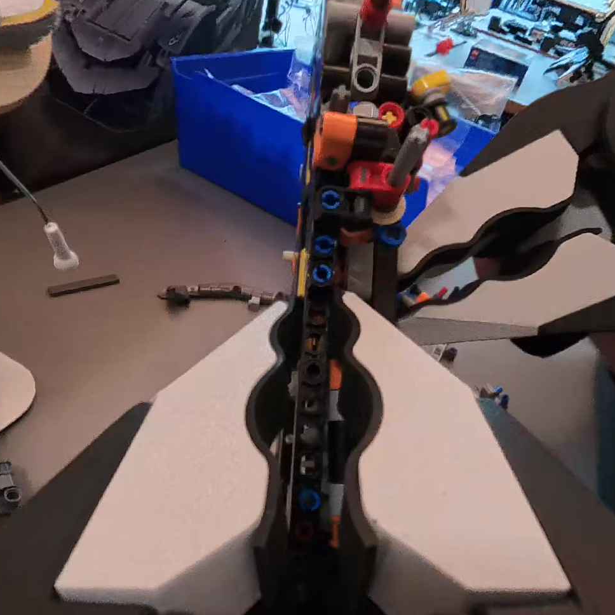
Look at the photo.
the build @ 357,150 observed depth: 5in.
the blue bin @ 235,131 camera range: 20in.
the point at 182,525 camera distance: 3in.
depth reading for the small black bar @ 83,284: 15in.
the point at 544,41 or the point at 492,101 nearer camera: The point at 492,101.
